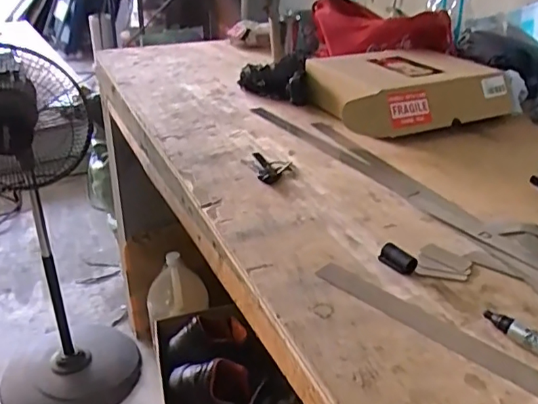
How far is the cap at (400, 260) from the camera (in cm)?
52.1
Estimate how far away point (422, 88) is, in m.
0.80
